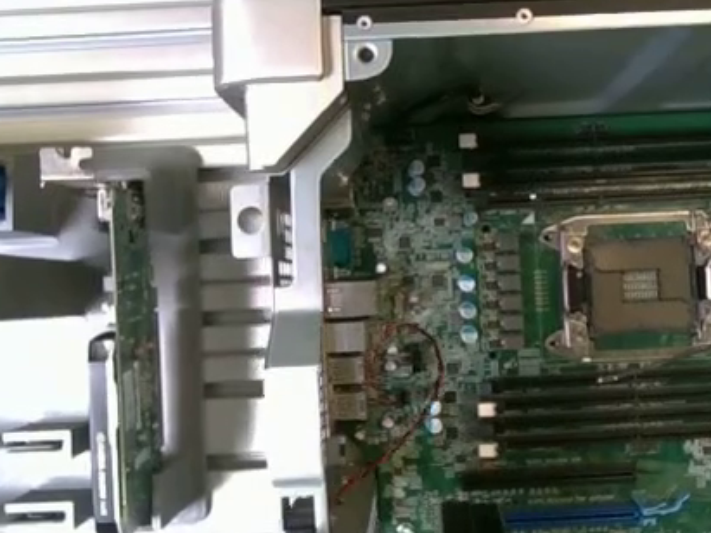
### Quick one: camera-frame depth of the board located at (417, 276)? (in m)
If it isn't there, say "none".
about 0.360 m

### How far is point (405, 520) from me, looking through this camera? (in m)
about 0.355 m

